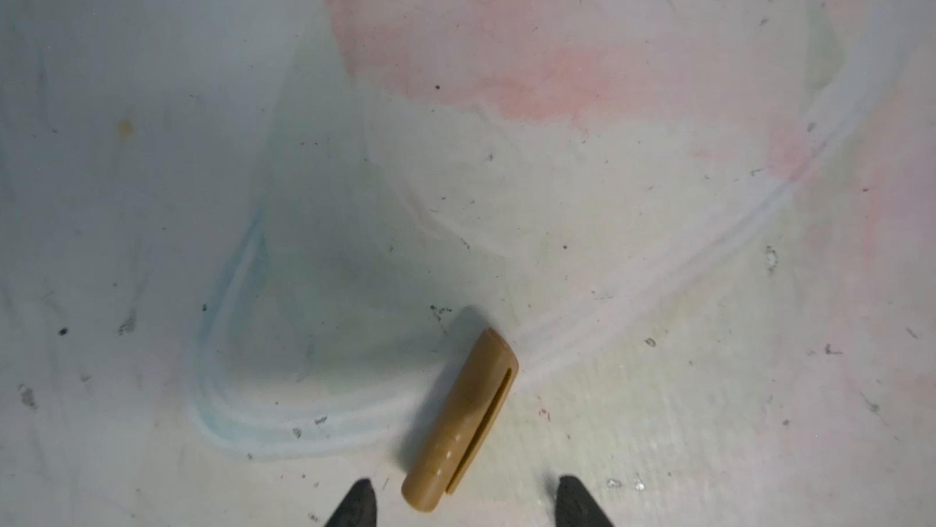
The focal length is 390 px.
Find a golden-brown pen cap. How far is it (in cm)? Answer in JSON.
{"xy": [487, 374], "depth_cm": 12.4}
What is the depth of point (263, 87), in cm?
12.0
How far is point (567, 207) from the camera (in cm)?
12.5
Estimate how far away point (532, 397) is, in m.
0.130
